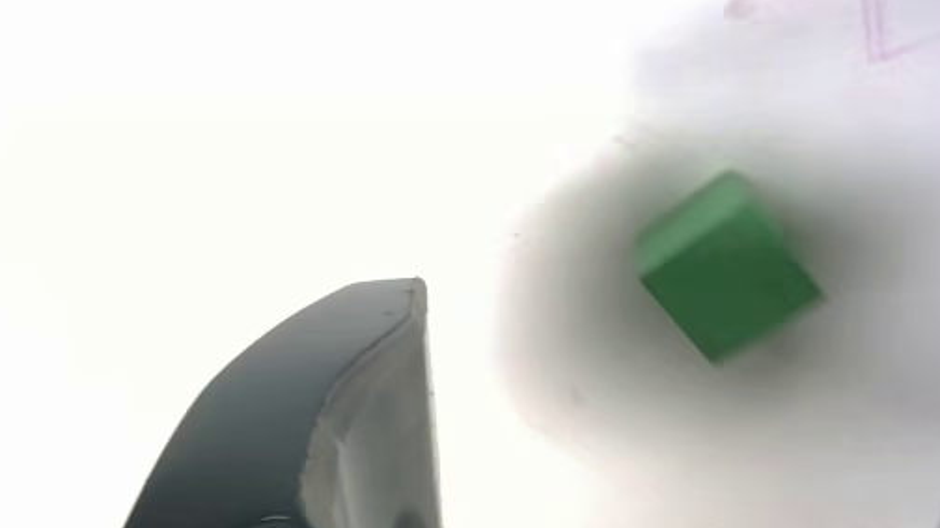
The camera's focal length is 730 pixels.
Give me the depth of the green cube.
Roughly 22.4cm
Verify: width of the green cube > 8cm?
No
